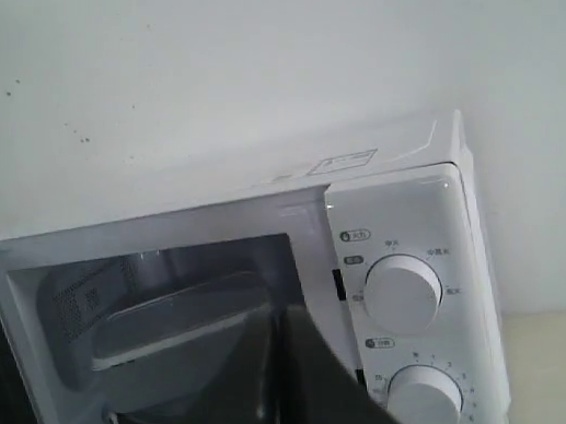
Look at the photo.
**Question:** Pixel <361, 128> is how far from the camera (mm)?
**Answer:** 627mm.

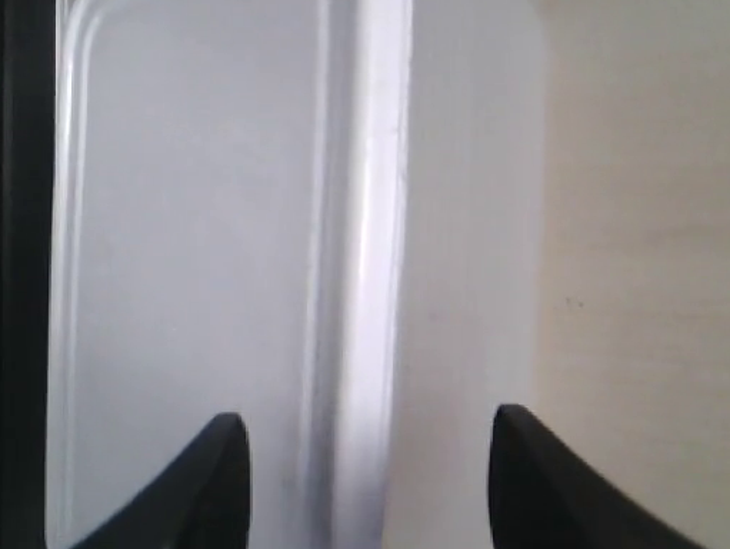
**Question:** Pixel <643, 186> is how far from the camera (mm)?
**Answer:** 142mm.

